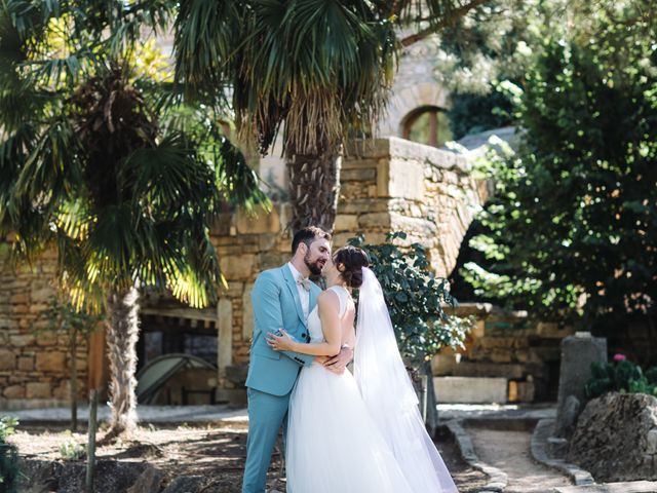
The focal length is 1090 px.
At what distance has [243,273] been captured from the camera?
44.8 ft

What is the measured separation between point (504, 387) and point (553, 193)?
2.60 m

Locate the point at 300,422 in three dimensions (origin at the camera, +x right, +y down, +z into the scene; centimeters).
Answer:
(-15, 91, 561)

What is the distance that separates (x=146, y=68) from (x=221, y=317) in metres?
4.27

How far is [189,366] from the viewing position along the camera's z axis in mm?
16172

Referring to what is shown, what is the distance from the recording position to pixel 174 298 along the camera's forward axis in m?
15.3

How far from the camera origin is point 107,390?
608 inches

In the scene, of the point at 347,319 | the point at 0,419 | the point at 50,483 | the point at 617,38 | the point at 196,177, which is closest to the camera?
the point at 347,319

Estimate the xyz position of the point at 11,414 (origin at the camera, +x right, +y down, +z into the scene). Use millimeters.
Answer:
(-4094, 2170, 14094)

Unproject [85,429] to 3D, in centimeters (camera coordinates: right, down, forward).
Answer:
(-266, 201, 1194)

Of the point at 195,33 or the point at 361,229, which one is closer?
the point at 195,33

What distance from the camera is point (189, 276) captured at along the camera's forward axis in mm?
10203

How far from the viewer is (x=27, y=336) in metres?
15.2

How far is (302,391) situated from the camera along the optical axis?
18.5 ft

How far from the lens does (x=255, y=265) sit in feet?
44.3

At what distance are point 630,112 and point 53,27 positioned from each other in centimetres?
678

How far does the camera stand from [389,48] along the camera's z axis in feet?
27.9

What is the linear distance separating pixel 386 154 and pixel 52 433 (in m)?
4.65

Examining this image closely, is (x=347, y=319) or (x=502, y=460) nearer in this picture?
(x=347, y=319)

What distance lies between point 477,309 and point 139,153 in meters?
5.67

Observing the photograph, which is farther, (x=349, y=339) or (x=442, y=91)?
(x=442, y=91)

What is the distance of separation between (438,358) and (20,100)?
21.9 feet

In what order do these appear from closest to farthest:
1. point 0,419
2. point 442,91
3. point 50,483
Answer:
point 0,419 → point 50,483 → point 442,91
